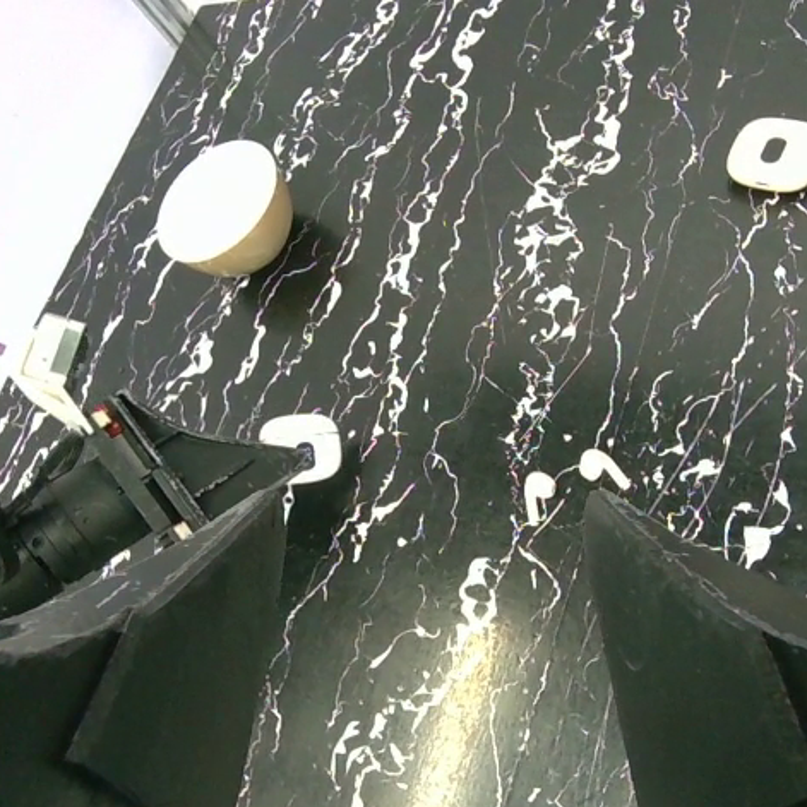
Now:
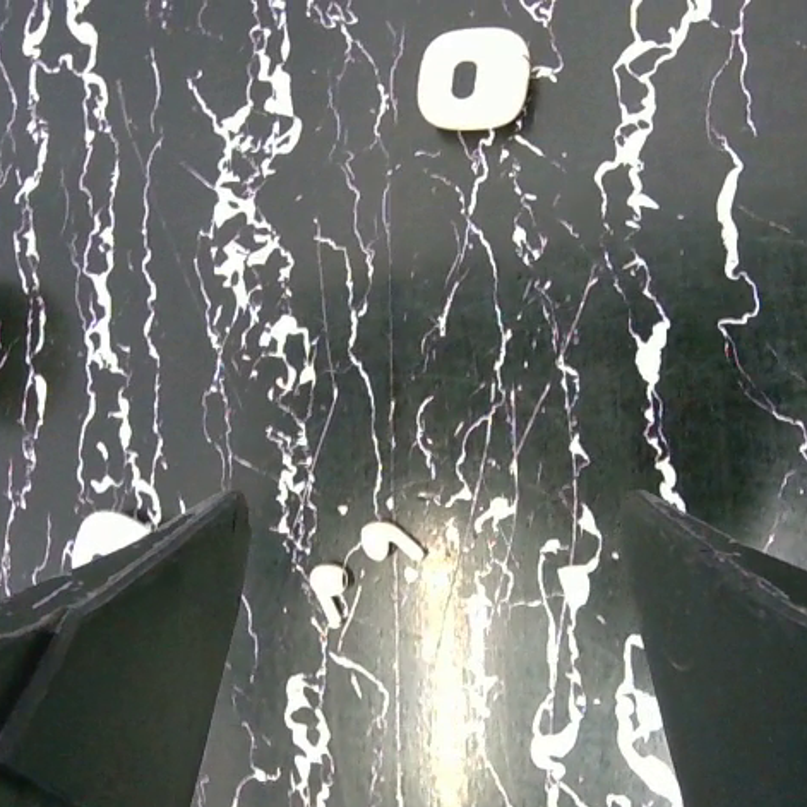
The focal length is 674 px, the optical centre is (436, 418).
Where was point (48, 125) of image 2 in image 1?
[411, 115]
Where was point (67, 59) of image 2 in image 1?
[443, 76]
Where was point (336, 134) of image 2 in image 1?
[647, 170]
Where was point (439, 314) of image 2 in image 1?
[695, 313]
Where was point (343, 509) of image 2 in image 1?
[568, 437]
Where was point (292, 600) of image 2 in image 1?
[498, 497]
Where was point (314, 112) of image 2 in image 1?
[633, 151]
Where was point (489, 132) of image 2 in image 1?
[774, 195]
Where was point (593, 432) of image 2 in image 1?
[805, 428]
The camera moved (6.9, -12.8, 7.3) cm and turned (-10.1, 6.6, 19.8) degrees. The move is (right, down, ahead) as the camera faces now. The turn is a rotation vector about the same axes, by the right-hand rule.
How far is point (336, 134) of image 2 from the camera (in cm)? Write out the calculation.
In image 1: (647, 170)
Lens distortion: small
Without the rotation = (647, 170) rotated by (10.1, -6.6, -19.8) degrees = (458, -16)
Disparity in y = -16 - 134 = -150 px
Pixels from centre = -16 - 418 = -434 px
Depth = (focal length * move down - pixels from centre * move ahead) / disparity = (674 * (-12.8) - (-434) * 7.3) / (-150) = (-8627.2 - (-3168.2)) / (-150) = -5459 / (-150) = 36.4 cm
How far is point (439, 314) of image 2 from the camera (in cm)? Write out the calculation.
In image 1: (695, 313)
Lens distortion: small
Without the rotation = (695, 313) rotated by (10.1, -6.6, -19.8) degrees = (550, 123)
Disparity in y = 123 - 314 = -191 px
Pixels from centre = 123 - 418 = -295 px
Depth = (focal length * move down - pixels from centre * move ahead) / disparity = (674 * (-12.8) - (-295) * 7.3) / (-191) = (-8627.2 - (-2153.5)) / (-191) = -6473.7 / (-191) = 33.9 cm
